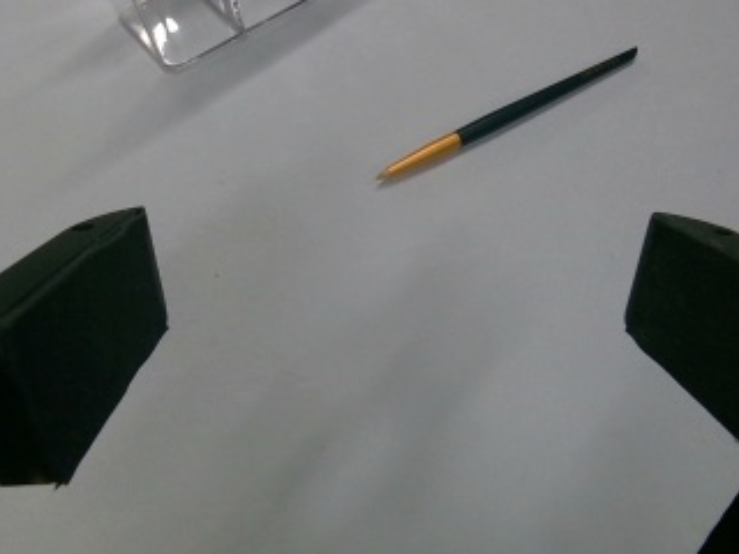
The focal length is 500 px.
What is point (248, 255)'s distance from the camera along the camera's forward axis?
0.20 m

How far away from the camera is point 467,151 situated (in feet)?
0.71

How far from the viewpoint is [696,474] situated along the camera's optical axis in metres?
0.16

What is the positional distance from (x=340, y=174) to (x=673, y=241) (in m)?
0.15

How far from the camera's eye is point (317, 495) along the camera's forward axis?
0.16m

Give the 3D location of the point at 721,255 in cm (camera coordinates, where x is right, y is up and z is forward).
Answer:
(5.2, 0.3, 7.4)

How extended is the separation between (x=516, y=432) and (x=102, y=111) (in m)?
0.22

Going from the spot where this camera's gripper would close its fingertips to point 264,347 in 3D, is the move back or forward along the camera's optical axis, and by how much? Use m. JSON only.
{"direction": "forward", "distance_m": 0.071}

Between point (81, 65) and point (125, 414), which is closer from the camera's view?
point (125, 414)

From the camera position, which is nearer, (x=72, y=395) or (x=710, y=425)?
(x=72, y=395)

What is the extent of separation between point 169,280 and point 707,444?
19.7 centimetres

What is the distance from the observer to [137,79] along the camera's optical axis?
0.786 feet

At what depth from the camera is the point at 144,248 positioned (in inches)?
3.39

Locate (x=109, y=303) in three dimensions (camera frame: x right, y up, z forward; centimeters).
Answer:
(-4.0, -0.4, 7.7)

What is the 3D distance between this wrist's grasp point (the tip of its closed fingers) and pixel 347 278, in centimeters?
8.4

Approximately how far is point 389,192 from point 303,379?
8.5cm

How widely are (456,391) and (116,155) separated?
0.17 m

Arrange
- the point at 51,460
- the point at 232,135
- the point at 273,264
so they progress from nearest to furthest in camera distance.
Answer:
1. the point at 51,460
2. the point at 273,264
3. the point at 232,135

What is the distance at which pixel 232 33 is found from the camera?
24.9 centimetres

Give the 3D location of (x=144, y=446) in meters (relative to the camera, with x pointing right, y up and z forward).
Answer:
(-0.074, -0.056, 0.163)

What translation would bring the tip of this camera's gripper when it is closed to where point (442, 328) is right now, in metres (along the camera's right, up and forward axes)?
(0.022, -0.023, 0.074)

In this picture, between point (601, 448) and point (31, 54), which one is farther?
point (31, 54)

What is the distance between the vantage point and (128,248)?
82 millimetres

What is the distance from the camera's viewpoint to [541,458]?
0.529 feet

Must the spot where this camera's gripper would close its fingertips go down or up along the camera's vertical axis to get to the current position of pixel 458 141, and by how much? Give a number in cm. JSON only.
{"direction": "up", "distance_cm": 5.3}

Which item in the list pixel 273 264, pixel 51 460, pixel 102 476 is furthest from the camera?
pixel 273 264

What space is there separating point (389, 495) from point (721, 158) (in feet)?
0.65
